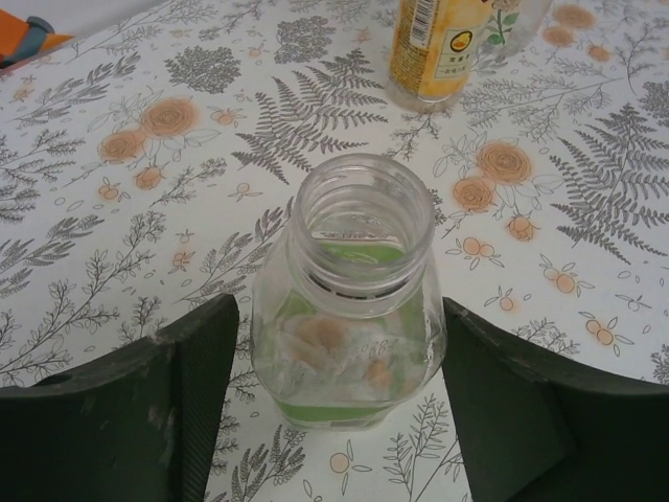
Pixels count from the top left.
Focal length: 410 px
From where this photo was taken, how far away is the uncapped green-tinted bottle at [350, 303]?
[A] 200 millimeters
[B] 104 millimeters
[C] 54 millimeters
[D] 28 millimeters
[B]
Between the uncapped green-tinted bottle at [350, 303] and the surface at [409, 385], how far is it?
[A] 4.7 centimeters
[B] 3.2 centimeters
[B]
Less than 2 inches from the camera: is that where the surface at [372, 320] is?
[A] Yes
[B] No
[B]
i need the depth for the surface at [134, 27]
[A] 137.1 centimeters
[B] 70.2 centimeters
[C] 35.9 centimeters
[C]
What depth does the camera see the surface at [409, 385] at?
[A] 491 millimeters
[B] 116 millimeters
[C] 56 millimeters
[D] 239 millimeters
[B]
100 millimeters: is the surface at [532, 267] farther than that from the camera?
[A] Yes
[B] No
[A]
